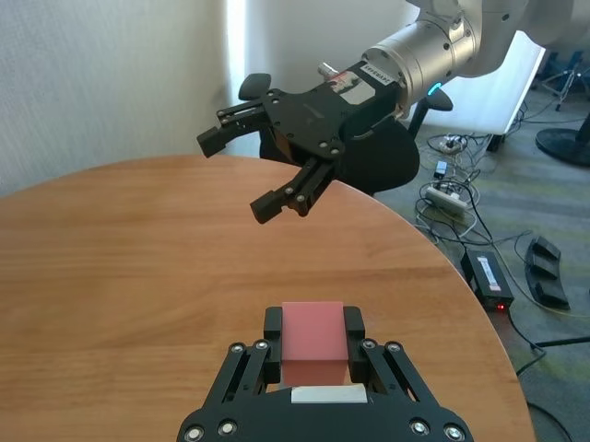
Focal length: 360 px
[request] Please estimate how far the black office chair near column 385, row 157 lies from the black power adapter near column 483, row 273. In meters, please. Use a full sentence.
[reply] Measured in 3D, the distance from the black office chair near column 385, row 157 to the black power adapter near column 483, row 273 is 0.543 meters.
